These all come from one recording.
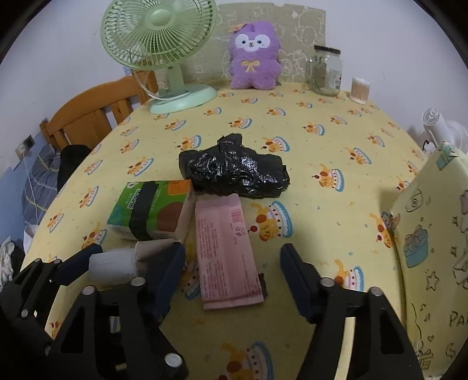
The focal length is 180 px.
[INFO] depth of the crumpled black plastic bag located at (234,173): 14.5 centimeters.
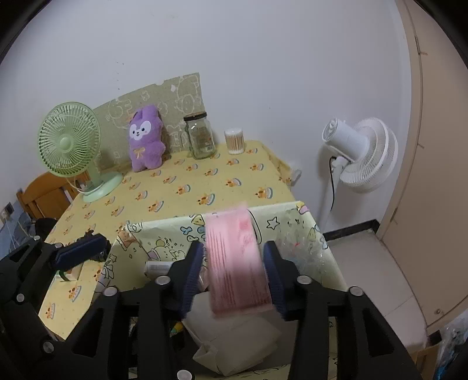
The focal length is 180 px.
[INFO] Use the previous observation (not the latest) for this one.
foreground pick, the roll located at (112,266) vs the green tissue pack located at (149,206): The roll.
